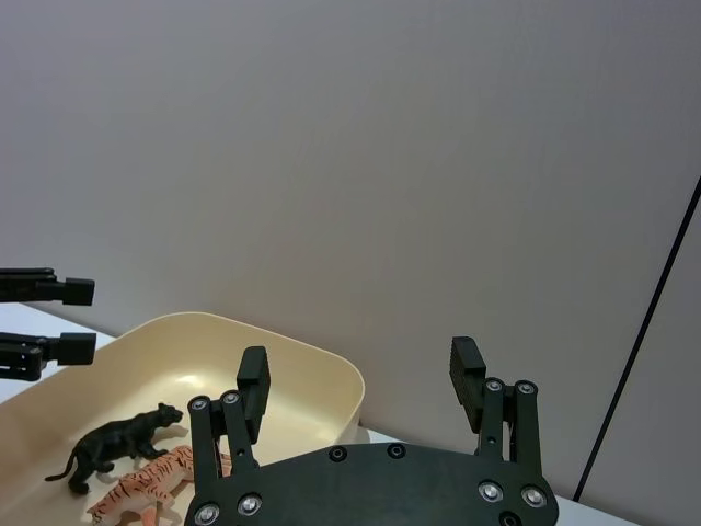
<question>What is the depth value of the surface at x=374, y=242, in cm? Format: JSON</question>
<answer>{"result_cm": 37.9}</answer>
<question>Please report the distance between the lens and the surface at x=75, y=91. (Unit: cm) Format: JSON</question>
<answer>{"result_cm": 43.6}</answer>
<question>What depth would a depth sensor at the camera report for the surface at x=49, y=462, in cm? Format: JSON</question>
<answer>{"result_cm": 36.5}</answer>
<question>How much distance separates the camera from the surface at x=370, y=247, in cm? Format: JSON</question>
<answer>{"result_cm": 38.2}</answer>
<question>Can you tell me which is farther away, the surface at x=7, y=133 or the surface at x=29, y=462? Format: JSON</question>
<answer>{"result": "surface at x=7, y=133"}</answer>
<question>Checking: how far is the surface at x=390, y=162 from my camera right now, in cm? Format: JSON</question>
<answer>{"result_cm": 35.1}</answer>
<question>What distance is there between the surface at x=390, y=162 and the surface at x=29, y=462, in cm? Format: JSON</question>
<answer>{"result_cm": 38.8}</answer>
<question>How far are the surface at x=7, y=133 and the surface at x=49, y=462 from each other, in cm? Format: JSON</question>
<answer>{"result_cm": 36.8}</answer>
